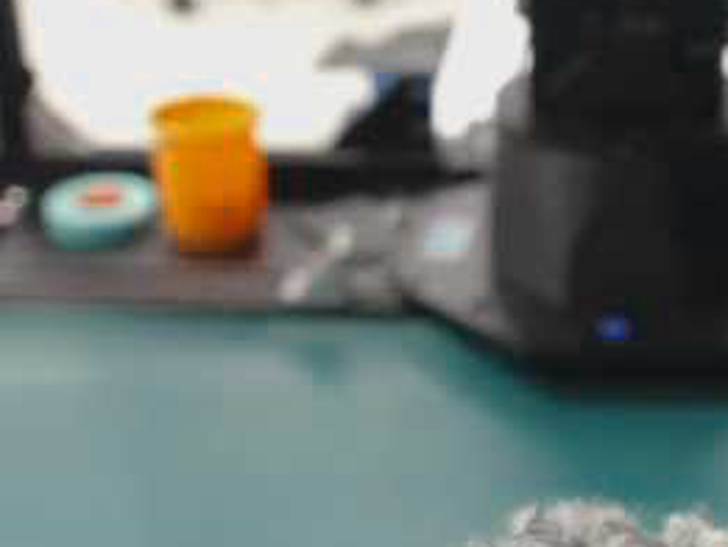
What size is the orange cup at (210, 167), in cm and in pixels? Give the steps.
Physical size ≈ 8.4 cm
Edge pixels: (210, 96), (210, 255)
Size in pixels = 255 - 96 = 159 px
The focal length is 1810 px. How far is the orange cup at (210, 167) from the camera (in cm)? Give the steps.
Depth = focal length × physical size / size in pixels = 1810 × 8.4 / 159 = 95.6 cm
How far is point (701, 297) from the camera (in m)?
0.82
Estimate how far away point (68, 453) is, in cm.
73.6
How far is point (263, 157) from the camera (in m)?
0.95
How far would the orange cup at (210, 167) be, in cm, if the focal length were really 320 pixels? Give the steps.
Depth = focal length × physical size / size in pixels = 320 × 8.4 / 159 = 16.9 cm
